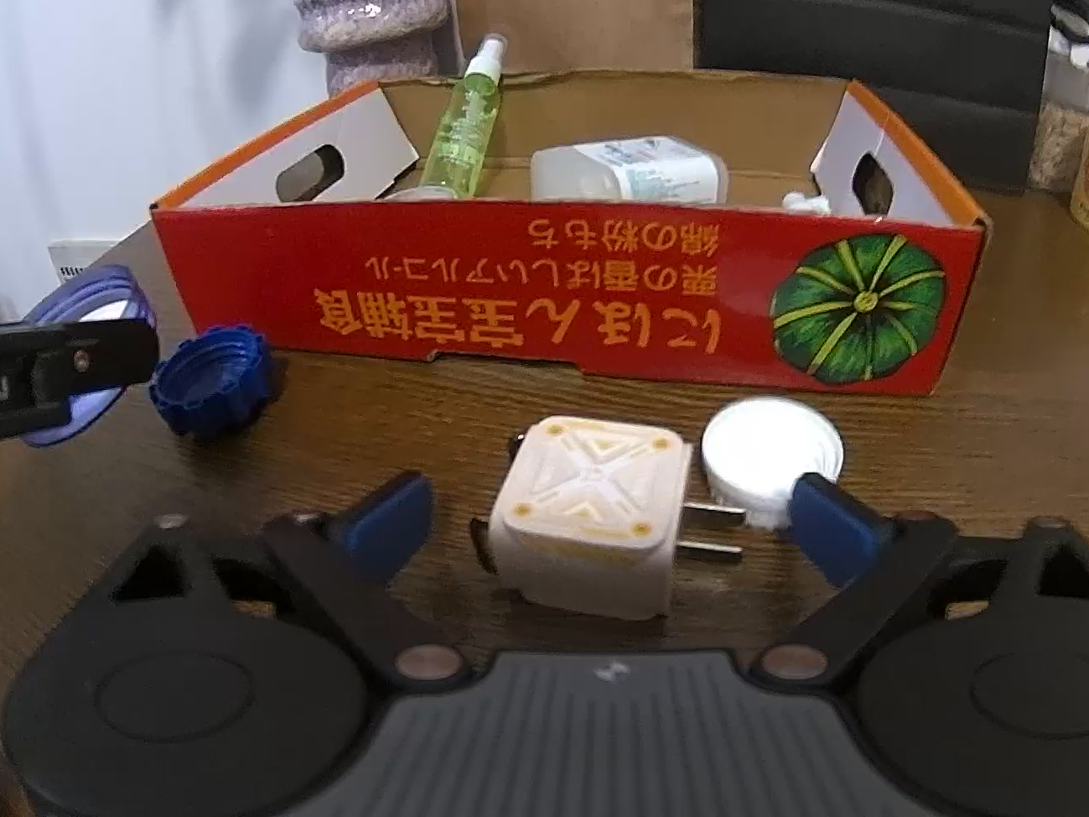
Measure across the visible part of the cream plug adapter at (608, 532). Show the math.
Real size: about 4.9 cm
Opposite edges: (596, 614), (626, 423)
Apparent size = sqrt((626 - 596)^2 + (614 - 423)^2) = 193 px
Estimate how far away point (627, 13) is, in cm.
42.6
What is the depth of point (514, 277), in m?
0.205
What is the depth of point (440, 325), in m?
0.222
